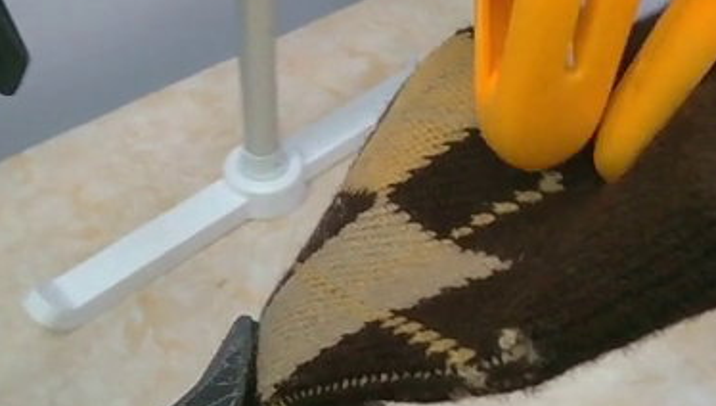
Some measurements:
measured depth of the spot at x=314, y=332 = 4 inches
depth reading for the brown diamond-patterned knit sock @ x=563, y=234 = 3 inches
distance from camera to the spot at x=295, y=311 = 4 inches
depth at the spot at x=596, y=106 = 4 inches
